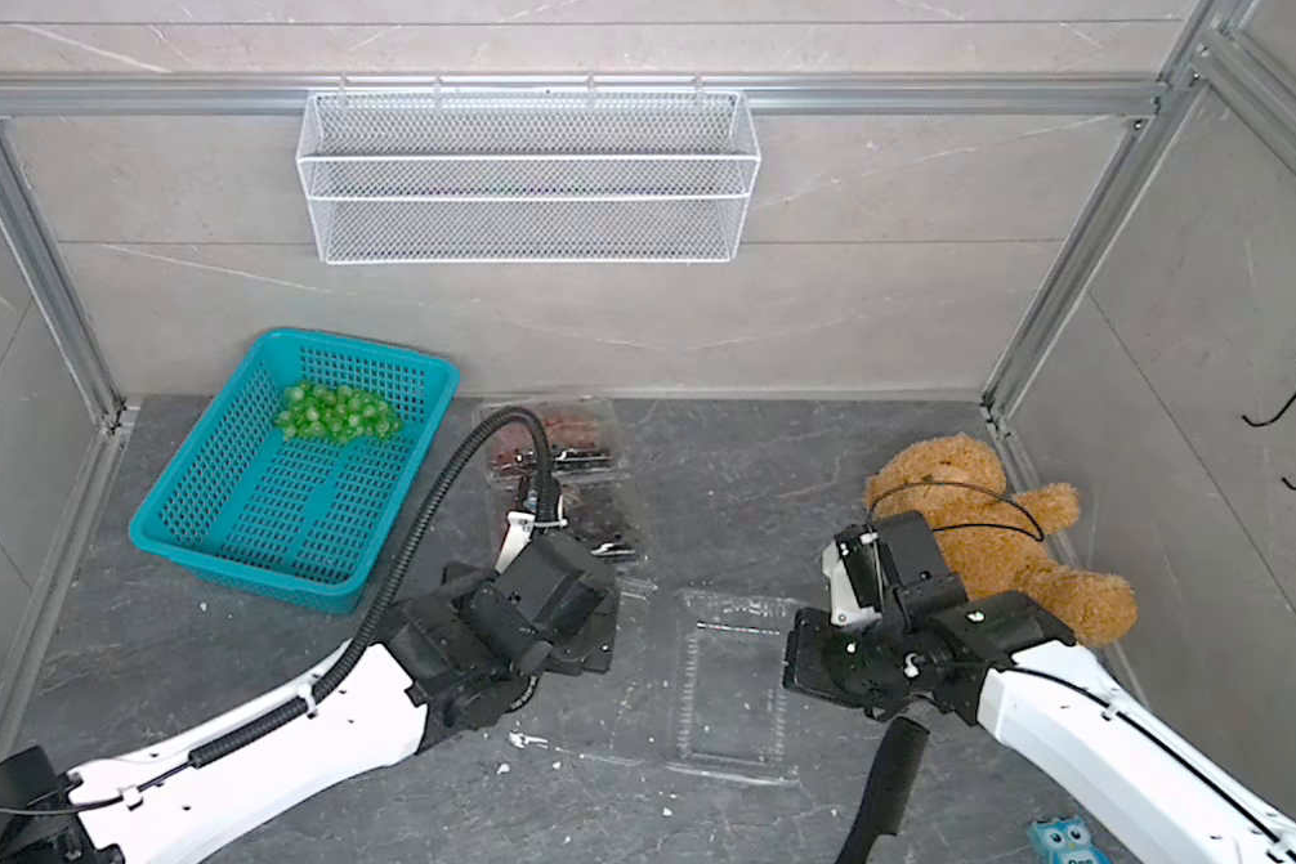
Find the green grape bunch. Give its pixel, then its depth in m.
(330, 411), 1.155 m
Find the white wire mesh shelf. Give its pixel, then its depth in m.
(374, 191), 0.955 m
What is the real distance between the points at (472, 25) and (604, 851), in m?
0.787
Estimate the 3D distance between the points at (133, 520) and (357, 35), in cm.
53.6
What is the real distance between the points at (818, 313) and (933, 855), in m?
0.630
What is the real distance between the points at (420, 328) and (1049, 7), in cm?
73.0
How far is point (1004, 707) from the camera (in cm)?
55.9
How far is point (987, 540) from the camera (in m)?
0.987
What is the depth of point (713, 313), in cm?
116.3
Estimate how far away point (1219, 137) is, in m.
0.910
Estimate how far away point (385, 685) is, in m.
0.525
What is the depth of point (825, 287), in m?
1.139
